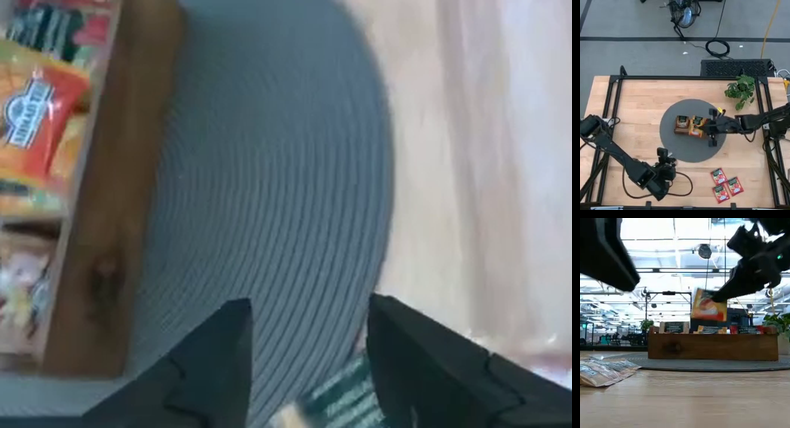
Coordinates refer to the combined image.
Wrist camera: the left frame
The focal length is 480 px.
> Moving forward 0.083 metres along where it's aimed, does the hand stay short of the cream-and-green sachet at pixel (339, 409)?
no
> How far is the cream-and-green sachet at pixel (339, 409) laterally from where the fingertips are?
Estimate: 0.8 inches to the right.
